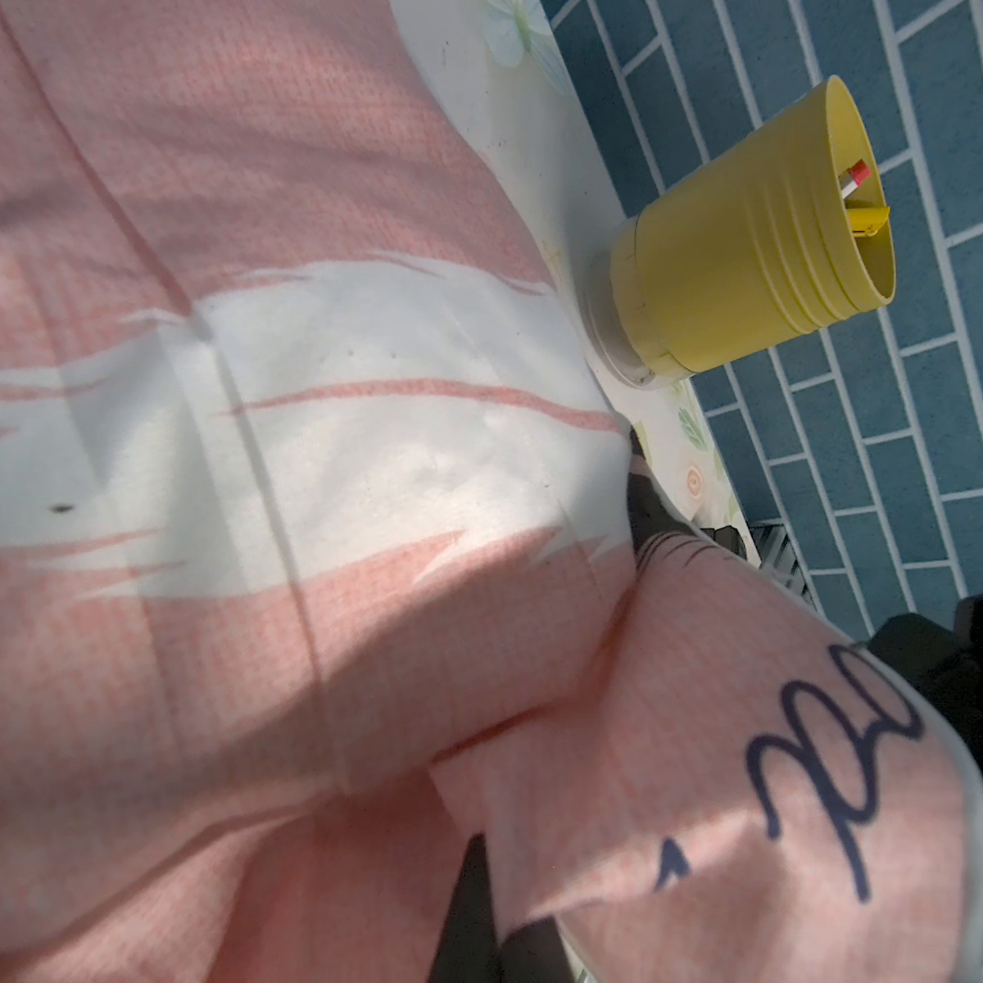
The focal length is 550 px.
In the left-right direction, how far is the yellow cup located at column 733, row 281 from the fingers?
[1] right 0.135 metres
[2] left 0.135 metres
[1]

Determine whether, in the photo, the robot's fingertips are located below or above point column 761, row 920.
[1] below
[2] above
[2]

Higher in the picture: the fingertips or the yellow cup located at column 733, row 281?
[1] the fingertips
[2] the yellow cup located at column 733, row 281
[2]

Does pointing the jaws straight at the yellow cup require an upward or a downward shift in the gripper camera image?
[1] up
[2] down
[1]

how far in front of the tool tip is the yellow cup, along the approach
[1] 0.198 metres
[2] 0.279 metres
[2]

